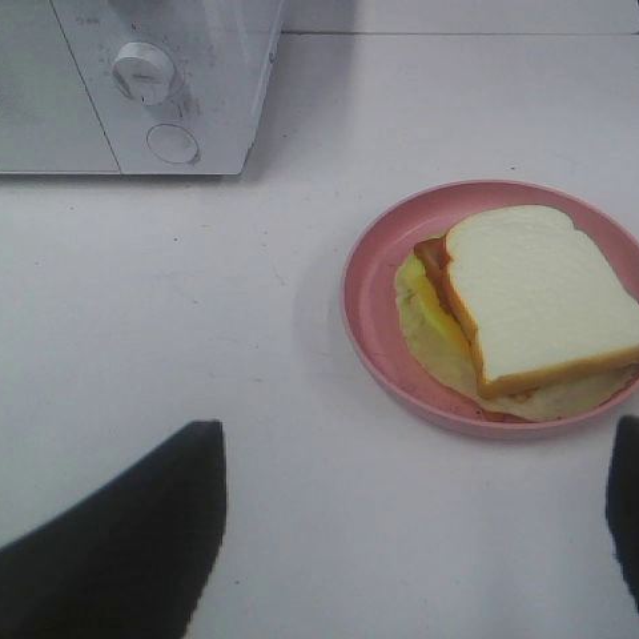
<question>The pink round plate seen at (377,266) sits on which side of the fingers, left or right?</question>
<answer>left</answer>
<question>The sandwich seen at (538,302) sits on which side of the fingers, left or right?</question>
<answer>right</answer>
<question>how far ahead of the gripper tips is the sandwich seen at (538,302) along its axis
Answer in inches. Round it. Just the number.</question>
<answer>10</answer>
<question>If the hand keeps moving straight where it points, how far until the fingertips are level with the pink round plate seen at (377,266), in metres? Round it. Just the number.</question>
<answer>0.34</answer>
